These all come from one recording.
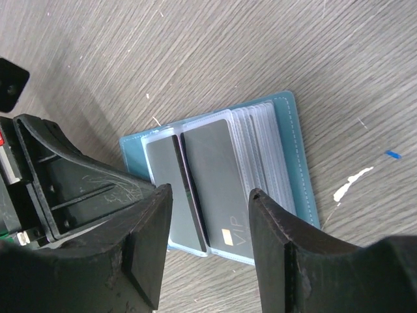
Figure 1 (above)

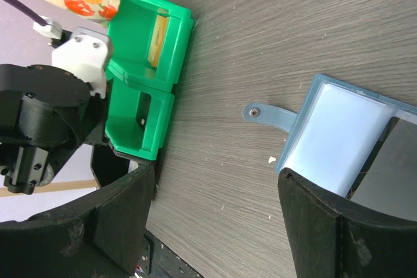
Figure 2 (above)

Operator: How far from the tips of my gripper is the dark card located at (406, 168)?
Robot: Roughly 12.2 cm.
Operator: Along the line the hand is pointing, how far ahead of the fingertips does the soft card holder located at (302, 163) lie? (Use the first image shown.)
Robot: 2.8 cm in the pointing direction.
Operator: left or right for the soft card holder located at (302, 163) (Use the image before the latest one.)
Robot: Pretty sure it's right.
